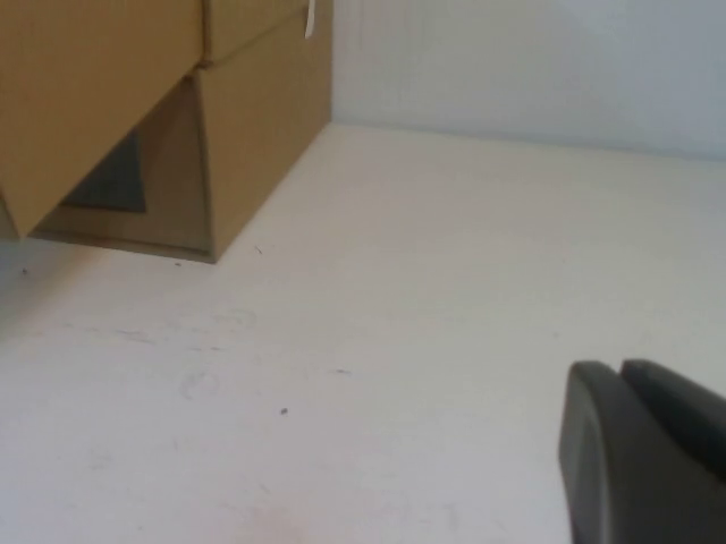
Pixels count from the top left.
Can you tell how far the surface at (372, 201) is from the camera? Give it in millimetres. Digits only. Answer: 595
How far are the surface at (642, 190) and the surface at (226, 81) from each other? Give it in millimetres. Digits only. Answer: 388
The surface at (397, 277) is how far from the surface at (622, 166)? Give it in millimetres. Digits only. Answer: 319
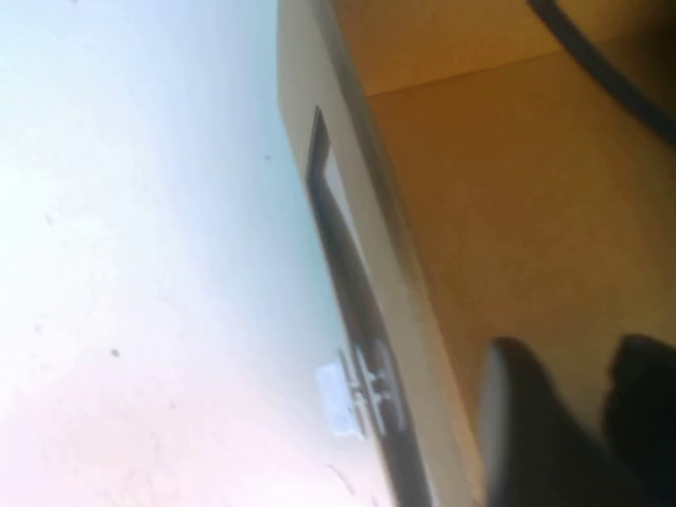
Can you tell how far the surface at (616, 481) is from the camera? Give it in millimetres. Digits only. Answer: 69
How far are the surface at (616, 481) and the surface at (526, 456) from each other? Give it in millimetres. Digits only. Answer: 10
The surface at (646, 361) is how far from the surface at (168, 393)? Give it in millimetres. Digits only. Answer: 330
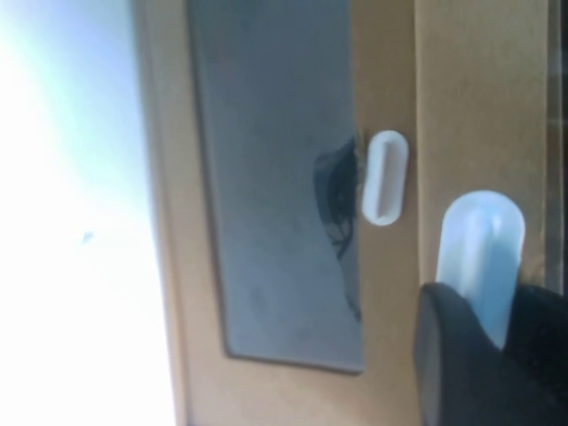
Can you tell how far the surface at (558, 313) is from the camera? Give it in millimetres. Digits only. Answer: 97
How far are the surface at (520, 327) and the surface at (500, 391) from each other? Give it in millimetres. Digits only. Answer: 39
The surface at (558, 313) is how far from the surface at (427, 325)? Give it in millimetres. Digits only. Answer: 26
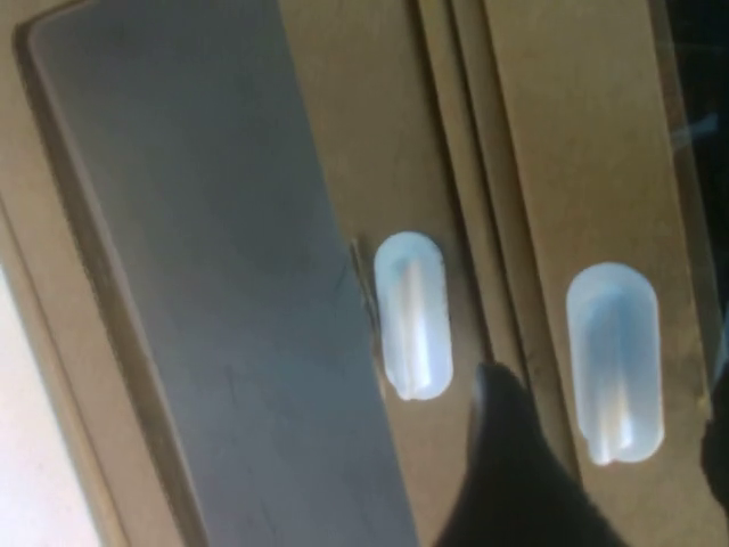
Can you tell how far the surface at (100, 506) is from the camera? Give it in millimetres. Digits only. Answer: 219
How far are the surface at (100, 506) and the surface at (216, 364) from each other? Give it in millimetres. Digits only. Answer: 67
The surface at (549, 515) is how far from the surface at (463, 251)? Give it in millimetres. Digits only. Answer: 86
